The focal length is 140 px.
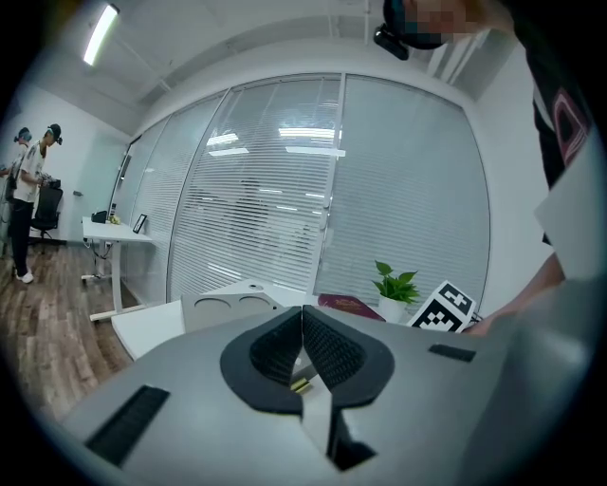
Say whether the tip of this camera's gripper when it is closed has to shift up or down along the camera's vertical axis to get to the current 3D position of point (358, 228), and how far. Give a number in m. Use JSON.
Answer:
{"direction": "up", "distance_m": 0.109}

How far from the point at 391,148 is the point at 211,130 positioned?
138.0 cm

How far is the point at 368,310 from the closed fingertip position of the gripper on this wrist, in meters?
0.44

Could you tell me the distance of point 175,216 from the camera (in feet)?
2.95

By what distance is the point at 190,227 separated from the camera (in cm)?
86.3

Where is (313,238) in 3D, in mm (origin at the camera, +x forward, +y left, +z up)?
(696, -56, 5)

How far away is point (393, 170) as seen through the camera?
648mm

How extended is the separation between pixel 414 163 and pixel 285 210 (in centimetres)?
77.7

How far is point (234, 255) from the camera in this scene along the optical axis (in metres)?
0.77

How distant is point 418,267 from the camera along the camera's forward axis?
59.3cm

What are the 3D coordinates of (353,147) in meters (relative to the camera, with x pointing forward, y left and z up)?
(0.699, -0.288, 0.519)

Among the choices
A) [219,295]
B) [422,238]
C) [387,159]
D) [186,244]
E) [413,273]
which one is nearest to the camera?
[219,295]

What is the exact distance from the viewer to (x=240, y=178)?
2.655 ft

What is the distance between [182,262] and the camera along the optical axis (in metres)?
0.86

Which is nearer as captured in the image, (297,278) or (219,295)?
(219,295)

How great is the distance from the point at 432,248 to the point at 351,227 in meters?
0.45

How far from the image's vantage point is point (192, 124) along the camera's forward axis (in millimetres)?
1006

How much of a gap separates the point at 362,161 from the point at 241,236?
78.8cm

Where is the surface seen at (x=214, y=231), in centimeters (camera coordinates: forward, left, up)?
(81.3, 54.5, 5.3)

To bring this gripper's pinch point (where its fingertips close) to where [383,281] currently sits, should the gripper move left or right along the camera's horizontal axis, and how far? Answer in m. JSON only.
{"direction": "right", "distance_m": 0.315}

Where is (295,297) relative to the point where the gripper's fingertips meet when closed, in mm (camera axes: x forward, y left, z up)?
(486, 37, -199)

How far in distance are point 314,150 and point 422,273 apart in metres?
0.88

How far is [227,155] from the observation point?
856mm

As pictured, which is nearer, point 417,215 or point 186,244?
point 417,215

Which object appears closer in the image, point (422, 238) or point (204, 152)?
point (422, 238)

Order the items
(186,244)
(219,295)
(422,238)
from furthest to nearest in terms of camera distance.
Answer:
(186,244) → (422,238) → (219,295)
